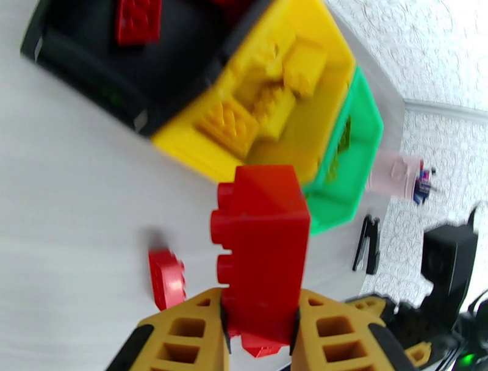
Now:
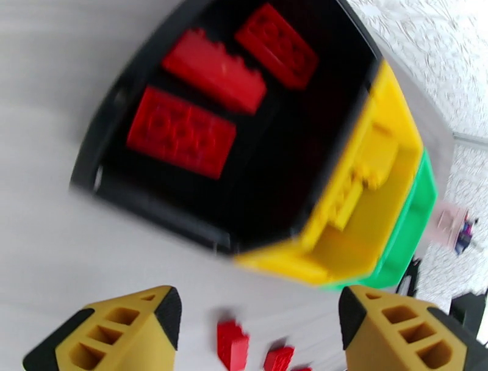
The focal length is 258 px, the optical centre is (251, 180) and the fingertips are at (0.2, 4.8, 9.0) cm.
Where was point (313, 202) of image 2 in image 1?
[228, 54]
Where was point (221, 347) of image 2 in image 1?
[156, 288]
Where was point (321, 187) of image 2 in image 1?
[235, 43]
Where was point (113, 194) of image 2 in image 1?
[52, 54]
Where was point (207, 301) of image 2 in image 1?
[139, 218]
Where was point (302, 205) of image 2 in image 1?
[215, 53]
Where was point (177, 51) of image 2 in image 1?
out of view
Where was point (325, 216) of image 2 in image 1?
[241, 71]
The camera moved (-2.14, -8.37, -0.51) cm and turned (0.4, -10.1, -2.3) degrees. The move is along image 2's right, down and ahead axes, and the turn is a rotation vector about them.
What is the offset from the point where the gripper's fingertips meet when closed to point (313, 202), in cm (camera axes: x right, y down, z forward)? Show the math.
Match in image 1: (228, 54)
Lens distortion: too large to triangulate
Estimated depth ≈ 13.9 cm
Right of the camera = (x - centre x) × depth / focal length = (313 - 251) × 13.9 / 258 = 3.3 cm
Down from the camera = (y - centre y) × depth / focal length = (202 - 180) × 13.9 / 258 = 1.2 cm
Offset = (right, down, depth) - fingertips = (3.3, 1.2, 13.9) - (0.2, 4.8, 9.0) = (3.1, -3.6, 4.9) cm
Between the fingers? no
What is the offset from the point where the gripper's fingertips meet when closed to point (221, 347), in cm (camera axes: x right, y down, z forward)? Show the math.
Match in image 1: (156, 288)
Lens distortion: too large to triangulate
Estimated depth ≈ 22.5 cm
Right of the camera ≈ -3.2 cm
Down from the camera ≈ 17.7 cm
Offset = (right, down, depth) - fingertips = (-3.2, 17.7, 22.5) - (0.2, 4.8, 9.0) = (-3.4, 12.9, 13.5) cm
Between the fingers? no
